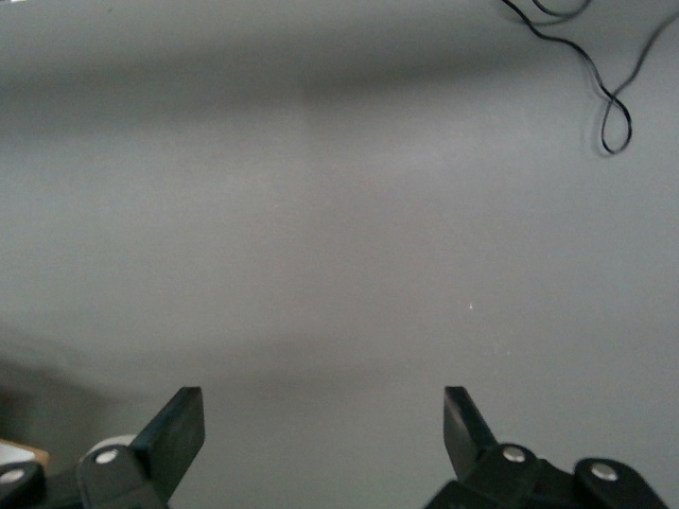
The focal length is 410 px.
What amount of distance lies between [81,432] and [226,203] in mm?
440

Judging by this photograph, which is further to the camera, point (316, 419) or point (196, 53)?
point (316, 419)

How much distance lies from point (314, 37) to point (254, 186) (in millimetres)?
217

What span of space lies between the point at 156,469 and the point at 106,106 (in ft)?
2.005

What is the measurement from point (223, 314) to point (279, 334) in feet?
0.291

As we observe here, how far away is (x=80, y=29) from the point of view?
57.1 cm

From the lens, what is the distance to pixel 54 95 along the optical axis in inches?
23.04

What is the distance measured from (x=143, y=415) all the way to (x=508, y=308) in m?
0.576

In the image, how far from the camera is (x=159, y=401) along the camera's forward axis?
0.632 meters

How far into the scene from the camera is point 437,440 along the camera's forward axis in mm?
611

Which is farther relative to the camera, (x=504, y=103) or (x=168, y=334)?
(x=168, y=334)

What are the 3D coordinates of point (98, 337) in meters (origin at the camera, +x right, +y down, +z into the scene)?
(-0.376, 0.126, 0.626)

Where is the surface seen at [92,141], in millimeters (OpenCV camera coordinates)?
(-362, -166, 590)

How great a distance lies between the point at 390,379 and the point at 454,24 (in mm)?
498

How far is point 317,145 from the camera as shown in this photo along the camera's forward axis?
569 millimetres

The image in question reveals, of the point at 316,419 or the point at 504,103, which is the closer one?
the point at 504,103

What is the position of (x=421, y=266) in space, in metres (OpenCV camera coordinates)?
(0.112, 0.015, 0.580)

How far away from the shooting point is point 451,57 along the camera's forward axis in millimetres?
544

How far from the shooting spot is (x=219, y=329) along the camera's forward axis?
2.007ft

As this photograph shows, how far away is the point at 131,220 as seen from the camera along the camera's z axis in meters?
0.600

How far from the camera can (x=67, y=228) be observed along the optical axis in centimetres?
60.9
